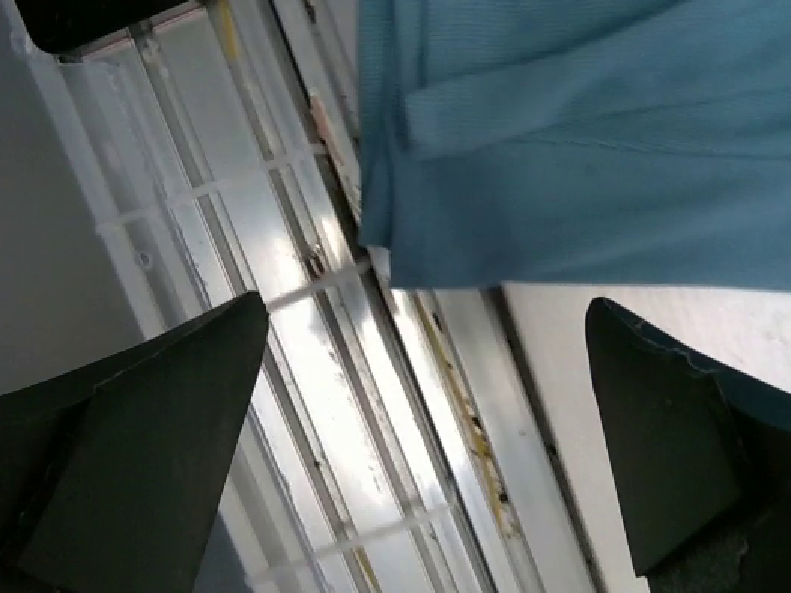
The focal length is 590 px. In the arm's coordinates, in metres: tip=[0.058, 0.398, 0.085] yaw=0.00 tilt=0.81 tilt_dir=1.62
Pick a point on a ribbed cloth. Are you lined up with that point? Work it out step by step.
Ribbed cloth: pixel (633, 79)
Spot straight below the gripper: (438, 281)
Offset right in the picture ≈ 0.063 m
Offset up in the picture ≈ 0.068 m
Picture right, in the arm's axes = (cos(yaw), sin(yaw)) = (cos(0.00), sin(0.00)) = (1.000, 0.000)
Picture up, in the arm's axes = (-sin(yaw), cos(yaw)) = (0.000, 1.000)
Move = offset right × picture right + offset up × picture up = 0.063 × (1.000, 0.000) + 0.068 × (0.000, 1.000) = (0.063, 0.068) m
New position = tip + move = (0.058, 0.398) + (0.063, 0.068) = (0.121, 0.466) m
Length of the move = √(0.063² + 0.068²) = 0.093 m
Lined up (within 0.02 m)? 0.093 ≥ 0.02, so no
